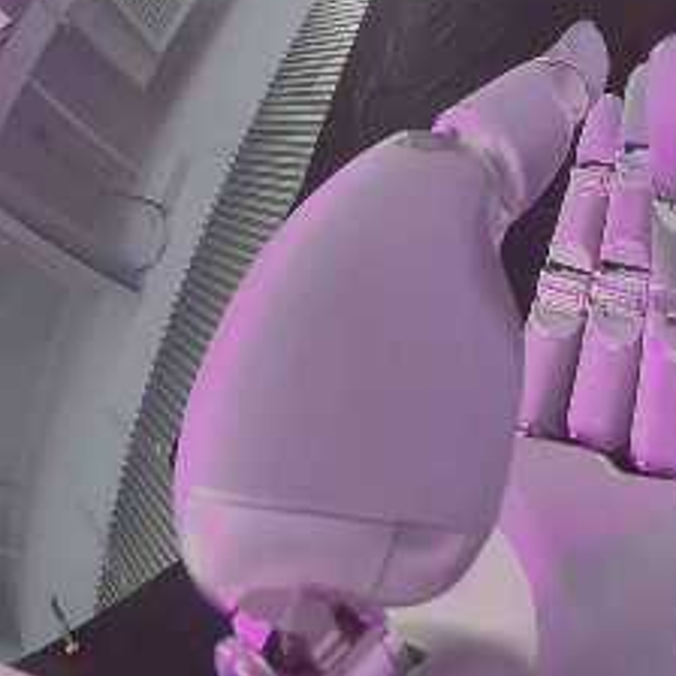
1. Between the spot at pixel [245, 70] and the spot at pixel [417, 104], what's closest to the camera?
The spot at pixel [417, 104].
2. Estimate depth: the spot at pixel [291, 73].
About 1.62 m.
3. Depth check: is the spot at pixel [532, 22] in front of the spot at pixel [146, 164] from the camera's point of view? Write 1 for yes and 0 for no.
1
4. The spot at pixel [200, 70] — depth?
About 1.75 m.
5. How much distance separates the camera from the spot at pixel [203, 285]?
About 1.62 m.
